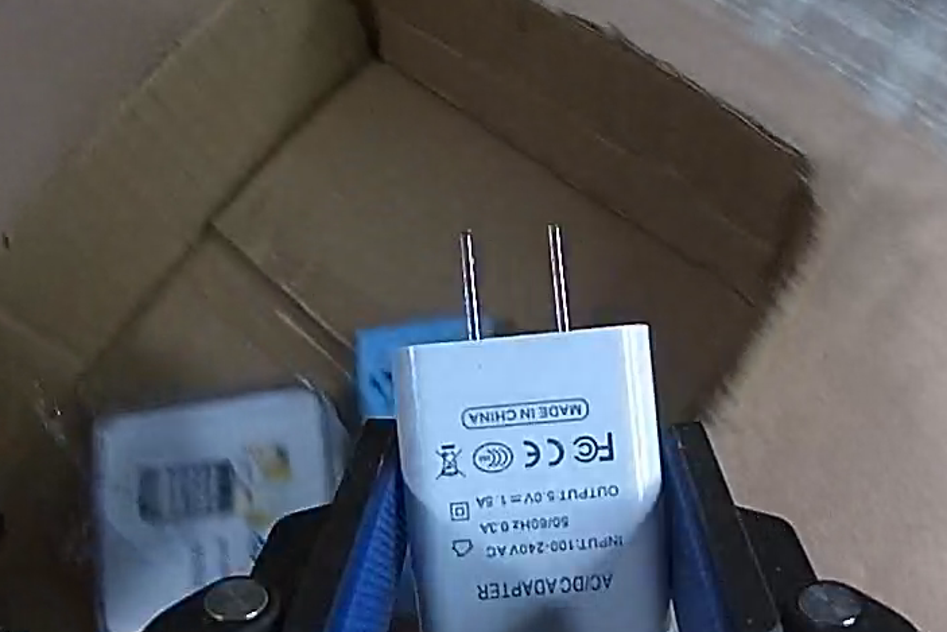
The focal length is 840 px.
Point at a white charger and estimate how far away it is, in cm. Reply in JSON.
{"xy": [530, 439], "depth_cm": 10.7}
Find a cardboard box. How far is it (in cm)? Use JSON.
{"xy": [283, 190], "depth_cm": 25.6}
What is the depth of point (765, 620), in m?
0.07
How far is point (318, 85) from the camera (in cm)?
26.5
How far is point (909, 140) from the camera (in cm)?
24.3
